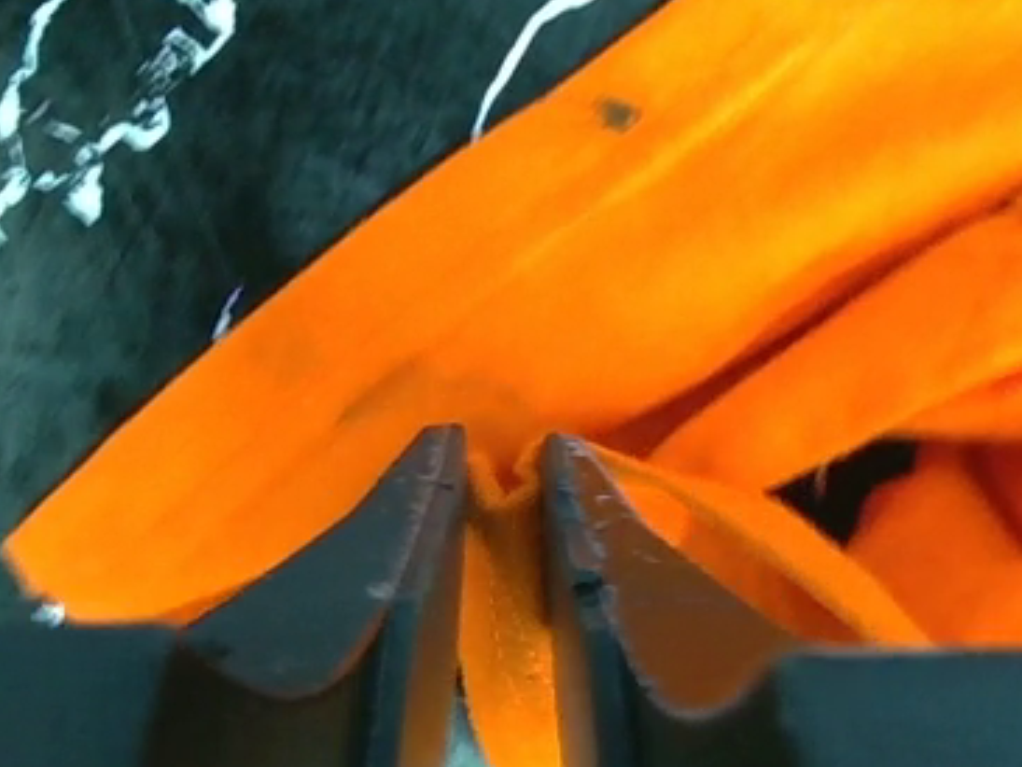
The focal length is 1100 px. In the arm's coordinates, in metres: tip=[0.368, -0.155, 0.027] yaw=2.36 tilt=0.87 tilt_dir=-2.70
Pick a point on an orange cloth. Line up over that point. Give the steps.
Orange cloth: at (1020, 174)
Going straight down, the gripper lands at: (488, 461)
Error right in the picture ≈ 0.072 m
Error up in the picture ≈ 0.041 m
Picture right, in the arm's axes = (cos(yaw), sin(yaw)) = (cos(2.36), sin(2.36)) = (-0.710, 0.704)
Picture up, in the arm's axes = (-sin(yaw), cos(yaw)) = (-0.704, -0.710)
Move = error right * picture right + error up * picture up = 0.072 * (-0.710, 0.704) + 0.041 * (-0.704, -0.710) = (-0.080, 0.022) m
Goal = tip + move = (0.368, -0.155) + (-0.080, 0.022) = (0.288, -0.133) m
Distance to move = sqrt((-0.080)^2 + 0.022^2) = 0.083 m
Lined up before the move (within 0.02 m)? 0.083 >= 0.02, so no
